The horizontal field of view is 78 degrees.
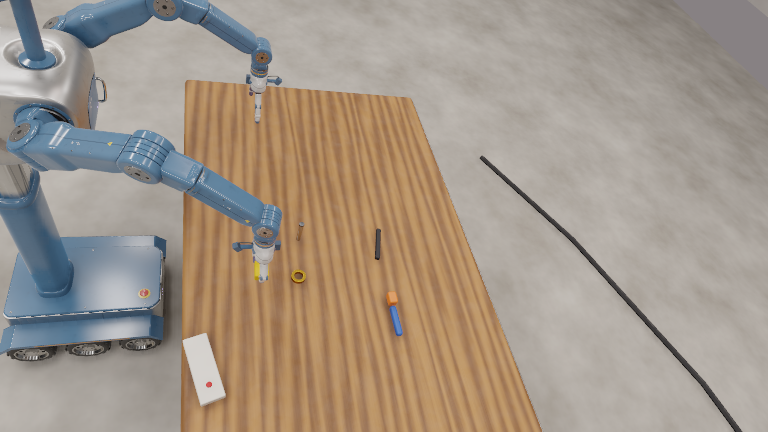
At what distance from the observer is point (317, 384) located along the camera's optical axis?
1426 mm

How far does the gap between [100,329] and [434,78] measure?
3.249 meters

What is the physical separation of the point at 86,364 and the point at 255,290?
1075 millimetres

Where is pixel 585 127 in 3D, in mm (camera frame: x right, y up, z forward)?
(1889, 830, 4414)

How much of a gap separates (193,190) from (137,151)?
14.0cm

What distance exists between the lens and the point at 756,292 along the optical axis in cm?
363.9

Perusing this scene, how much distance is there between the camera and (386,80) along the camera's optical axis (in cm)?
397.2

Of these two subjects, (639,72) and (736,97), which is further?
(736,97)

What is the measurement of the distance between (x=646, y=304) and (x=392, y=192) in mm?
2258

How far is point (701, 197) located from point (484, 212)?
7.674ft

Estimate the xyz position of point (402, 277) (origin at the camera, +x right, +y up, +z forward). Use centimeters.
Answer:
(6.9, -22.9, 175.2)

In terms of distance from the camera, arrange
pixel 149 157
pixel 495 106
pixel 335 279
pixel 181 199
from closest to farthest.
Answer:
pixel 149 157 < pixel 335 279 < pixel 181 199 < pixel 495 106

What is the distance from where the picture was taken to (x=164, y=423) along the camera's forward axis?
199.4 cm

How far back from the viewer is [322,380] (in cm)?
143.7

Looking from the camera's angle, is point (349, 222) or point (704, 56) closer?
point (349, 222)

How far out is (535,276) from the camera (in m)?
3.096

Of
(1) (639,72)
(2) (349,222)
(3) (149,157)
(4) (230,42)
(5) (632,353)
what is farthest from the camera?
(1) (639,72)

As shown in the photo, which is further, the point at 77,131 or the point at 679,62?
the point at 679,62

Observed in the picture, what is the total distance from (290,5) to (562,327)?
3.517 meters

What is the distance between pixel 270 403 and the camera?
135.5 cm

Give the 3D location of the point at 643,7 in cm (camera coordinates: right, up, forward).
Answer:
(381.9, 306.9, 692.9)

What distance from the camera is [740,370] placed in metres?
3.099

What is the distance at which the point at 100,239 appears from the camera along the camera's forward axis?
219.7 cm
